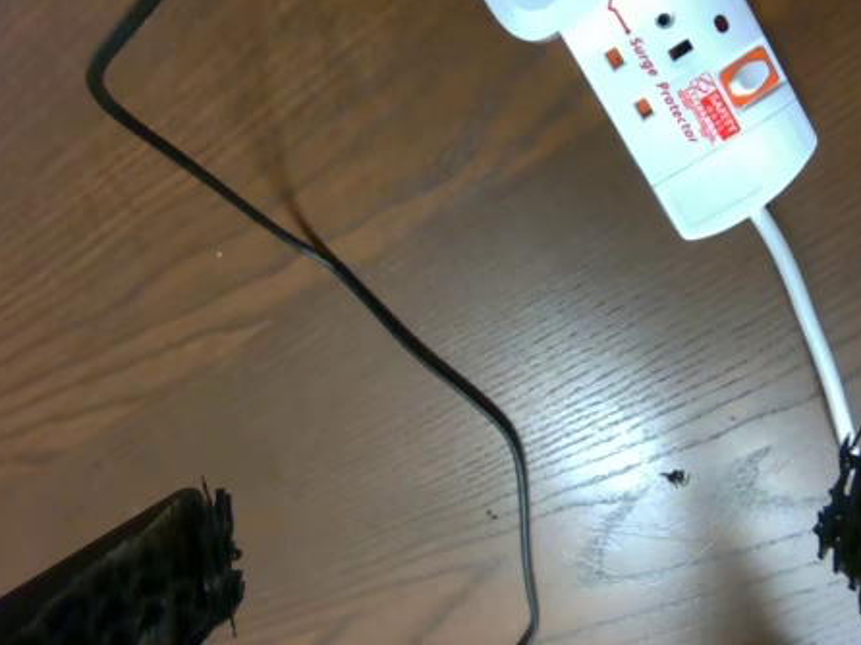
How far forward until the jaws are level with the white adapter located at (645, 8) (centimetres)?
about 18.8 centimetres
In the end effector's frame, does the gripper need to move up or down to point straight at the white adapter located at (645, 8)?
up
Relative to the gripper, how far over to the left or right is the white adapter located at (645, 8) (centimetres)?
5.0 centimetres right
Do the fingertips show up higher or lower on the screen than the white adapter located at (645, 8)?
lower
